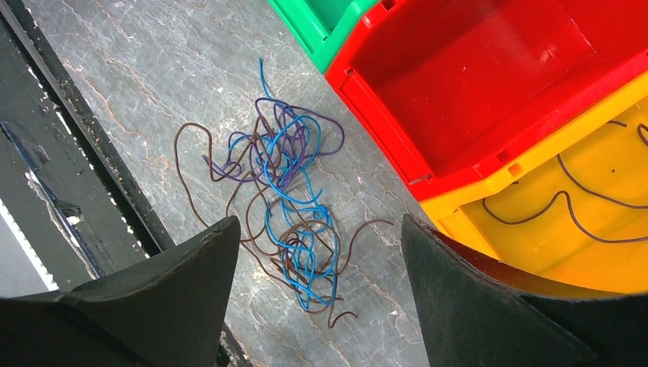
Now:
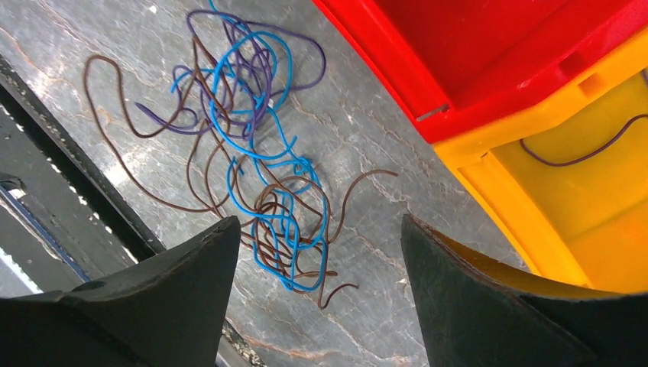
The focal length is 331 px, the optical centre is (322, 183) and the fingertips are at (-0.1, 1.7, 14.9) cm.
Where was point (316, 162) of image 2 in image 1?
[331, 211]
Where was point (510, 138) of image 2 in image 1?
[470, 199]
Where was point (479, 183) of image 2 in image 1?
[453, 232]
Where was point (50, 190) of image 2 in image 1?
[103, 219]
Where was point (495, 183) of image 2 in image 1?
[463, 232]
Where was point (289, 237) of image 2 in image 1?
[307, 267]
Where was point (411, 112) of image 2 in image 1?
[405, 177]
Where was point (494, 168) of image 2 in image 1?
[463, 221]
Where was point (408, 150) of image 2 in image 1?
[401, 205]
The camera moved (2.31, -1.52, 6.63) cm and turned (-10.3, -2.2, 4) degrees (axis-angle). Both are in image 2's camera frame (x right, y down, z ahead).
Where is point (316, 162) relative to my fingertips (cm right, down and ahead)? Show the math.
In image 1: (331, 211)
Lens distortion: small
Without the rotation = (331, 211) rotated by (10.3, 2.2, -4) degrees = (344, 150)
Parallax in x = 344 - 316 = 28 px
Pixels from centre = 344 - 322 = 22 px
Depth = (focal length * move right - pixels from centre * move ahead) / parallax = (331 * 2.31 - 22 * 6.63) / 28 = (764.61 - 145.86) / 28 = 618.75 / 28 = 22.1 cm
Right of the camera = (x - centre x) * depth / focal length = (316 - 322) * 22.1 / 331 = -0.4 cm
Down from the camera = (y - centre y) * depth / focal length = (162 - 183) * 22.1 / 331 = -1.4 cm
From the fingertips = (right, down, depth) - fingertips = (-0.4, -1.4, 22.1) - (-0.1, 1.7, 14.9) = (-0.3, -3.1, 7.2) cm
Between the fingers? no
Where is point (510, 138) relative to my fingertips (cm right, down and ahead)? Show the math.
In image 1: (470, 199)
Lens distortion: small
Without the rotation = (470, 199) rotated by (10.3, 2.2, -4) degrees = (486, 128)
Parallax in x = 486 - 510 = -24 px
Pixels from centre = 486 - 322 = 164 px
Depth = (focal length * move right - pixels from centre * move ahead) / parallax = (331 * 2.31 - 164 * 6.63) / (-24) = (764.61 - 1087.32) / (-24) = -322.71 / (-24) = 13.4 cm
Right of the camera = (x - centre x) * depth / focal length = (510 - 322) * 13.4 / 331 = 7.6 cm
Down from the camera = (y - centre y) * depth / focal length = (138 - 183) * 13.4 / 331 = -1.8 cm
From the fingertips = (right, down, depth) - fingertips = (7.6, -1.8, 13.4) - (-0.1, 1.7, 14.9) = (7.7, -3.5, -1.5) cm
Between the fingers? no
